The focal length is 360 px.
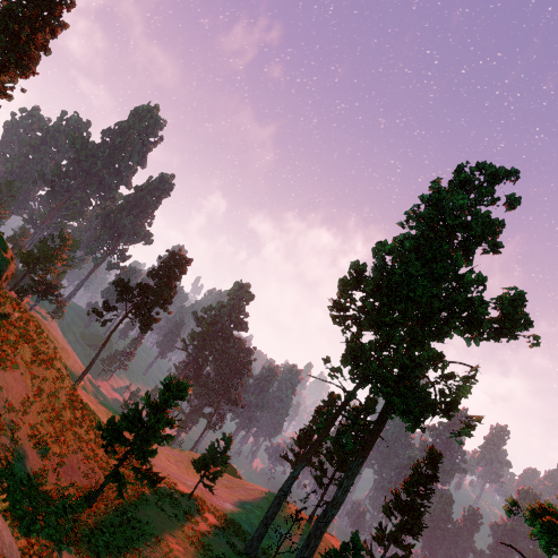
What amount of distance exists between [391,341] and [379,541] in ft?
81.6

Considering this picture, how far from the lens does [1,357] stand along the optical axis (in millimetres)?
17659

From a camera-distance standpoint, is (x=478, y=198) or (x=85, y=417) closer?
(x=85, y=417)

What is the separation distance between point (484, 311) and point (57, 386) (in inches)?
1189

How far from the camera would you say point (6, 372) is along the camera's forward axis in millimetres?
17729

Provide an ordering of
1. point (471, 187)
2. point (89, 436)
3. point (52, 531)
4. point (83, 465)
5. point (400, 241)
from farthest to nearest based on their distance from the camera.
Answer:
point (471, 187) → point (400, 241) → point (89, 436) → point (83, 465) → point (52, 531)

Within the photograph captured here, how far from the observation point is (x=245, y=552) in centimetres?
2593

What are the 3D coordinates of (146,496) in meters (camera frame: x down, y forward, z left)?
(15.40, 24.42, 9.39)

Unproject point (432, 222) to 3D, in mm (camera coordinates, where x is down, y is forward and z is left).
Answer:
(-5345, 36200, -14680)

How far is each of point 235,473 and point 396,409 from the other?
136ft

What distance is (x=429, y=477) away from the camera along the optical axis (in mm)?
40345

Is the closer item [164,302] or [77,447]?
[77,447]

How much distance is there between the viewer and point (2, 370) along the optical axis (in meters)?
17.5

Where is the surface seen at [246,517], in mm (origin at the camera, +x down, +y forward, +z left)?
(24057, 35302, 3346)

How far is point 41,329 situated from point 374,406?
37.8 metres

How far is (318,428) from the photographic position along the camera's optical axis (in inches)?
1295

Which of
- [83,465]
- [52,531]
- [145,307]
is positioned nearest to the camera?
[52,531]

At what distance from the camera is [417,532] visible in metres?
36.8

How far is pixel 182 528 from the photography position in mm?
23177

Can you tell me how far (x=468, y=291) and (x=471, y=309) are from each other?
5.59 feet

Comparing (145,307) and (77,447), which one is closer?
(77,447)

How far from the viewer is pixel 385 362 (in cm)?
3107

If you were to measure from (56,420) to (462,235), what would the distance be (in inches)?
1516
